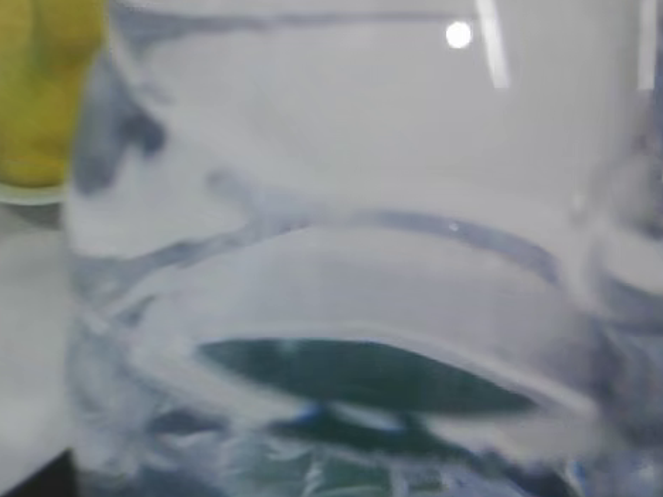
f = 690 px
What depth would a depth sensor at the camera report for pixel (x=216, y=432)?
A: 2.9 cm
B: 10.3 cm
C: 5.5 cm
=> B
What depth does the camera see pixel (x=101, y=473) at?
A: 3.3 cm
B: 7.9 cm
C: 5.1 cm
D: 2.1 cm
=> B
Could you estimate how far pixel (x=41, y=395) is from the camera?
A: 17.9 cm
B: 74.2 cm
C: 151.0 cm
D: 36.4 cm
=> A
